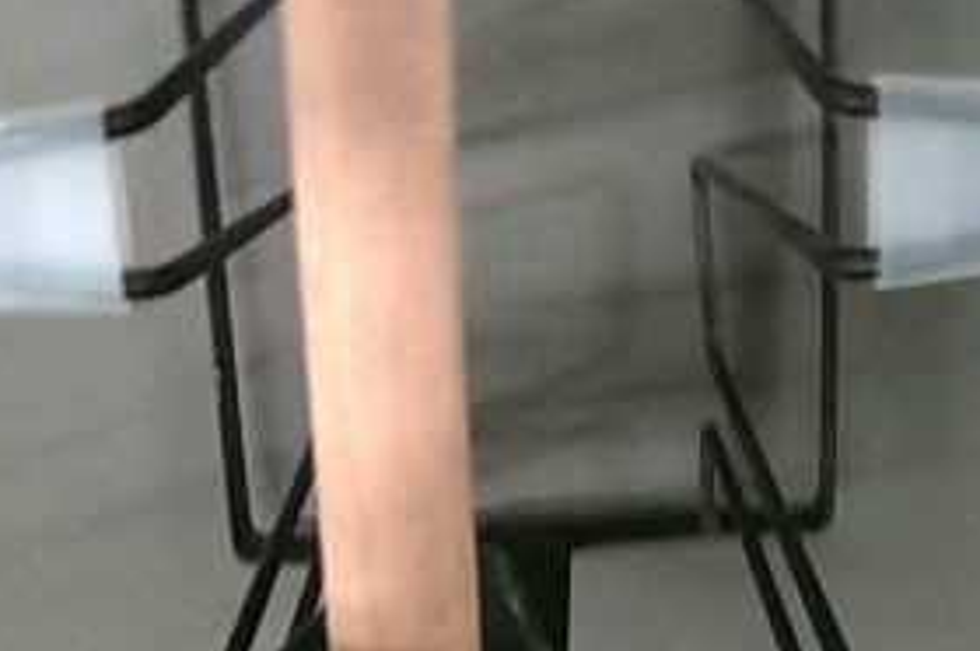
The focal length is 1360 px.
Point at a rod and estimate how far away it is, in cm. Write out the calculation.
Location: (362, 12)
Edge pixels: (291, 154), (452, 144)
Size in pixels = √((452 − 291)² + (154 − 144)²) = 161 px
Real size ≈ 1.3 cm
Distance = focal length × real size ÷ size in pixels = 1360 × 1.3 ÷ 161 = 11.0 cm
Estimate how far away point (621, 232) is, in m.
0.29
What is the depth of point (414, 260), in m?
0.11
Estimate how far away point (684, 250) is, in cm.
29.3
